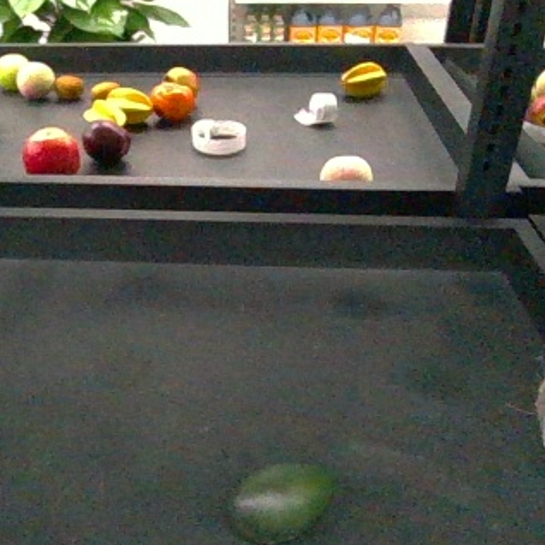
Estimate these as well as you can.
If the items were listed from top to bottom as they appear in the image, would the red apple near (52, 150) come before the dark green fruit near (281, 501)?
yes
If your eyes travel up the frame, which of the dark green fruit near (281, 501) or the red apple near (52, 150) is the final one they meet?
the red apple
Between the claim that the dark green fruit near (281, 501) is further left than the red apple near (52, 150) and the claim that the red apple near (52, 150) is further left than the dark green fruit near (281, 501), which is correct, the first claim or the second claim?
the second claim
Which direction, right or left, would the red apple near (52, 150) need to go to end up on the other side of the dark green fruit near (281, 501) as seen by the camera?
right
